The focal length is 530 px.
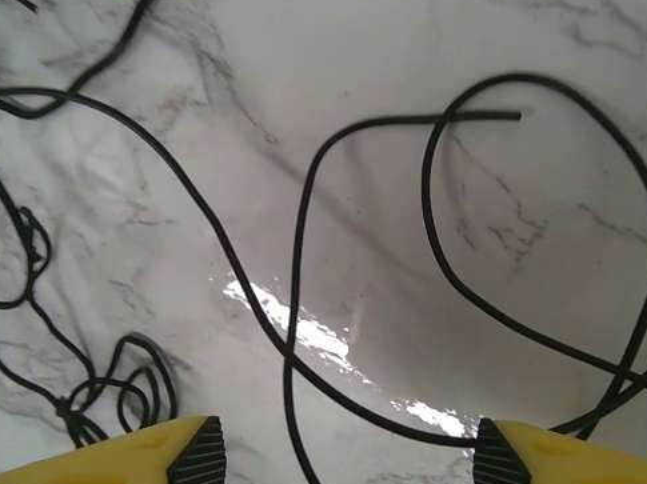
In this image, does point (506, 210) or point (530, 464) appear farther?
point (506, 210)

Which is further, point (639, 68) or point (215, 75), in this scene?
point (215, 75)

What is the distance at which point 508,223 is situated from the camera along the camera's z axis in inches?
4.13

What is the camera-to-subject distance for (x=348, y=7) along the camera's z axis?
0.113 metres

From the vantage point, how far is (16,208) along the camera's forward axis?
0.541 feet

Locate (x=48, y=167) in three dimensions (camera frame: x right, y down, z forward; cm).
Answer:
(-8.0, -2.2, 15.7)

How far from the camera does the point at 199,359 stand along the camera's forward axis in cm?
14.3

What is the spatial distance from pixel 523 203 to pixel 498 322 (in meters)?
0.025

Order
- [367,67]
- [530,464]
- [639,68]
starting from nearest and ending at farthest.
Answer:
[530,464] → [639,68] → [367,67]

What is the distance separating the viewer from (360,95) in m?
0.114

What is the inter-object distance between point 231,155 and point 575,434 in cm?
9.9

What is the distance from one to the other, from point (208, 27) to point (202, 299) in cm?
6.8

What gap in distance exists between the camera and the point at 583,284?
100mm

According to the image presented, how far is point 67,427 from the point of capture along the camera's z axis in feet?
0.546

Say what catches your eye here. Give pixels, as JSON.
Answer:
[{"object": "black cable", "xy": [303, 211]}]

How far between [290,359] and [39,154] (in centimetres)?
9.7

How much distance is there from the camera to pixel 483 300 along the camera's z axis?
109 millimetres

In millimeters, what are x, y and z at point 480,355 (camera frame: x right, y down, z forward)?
(34, 24, 111)
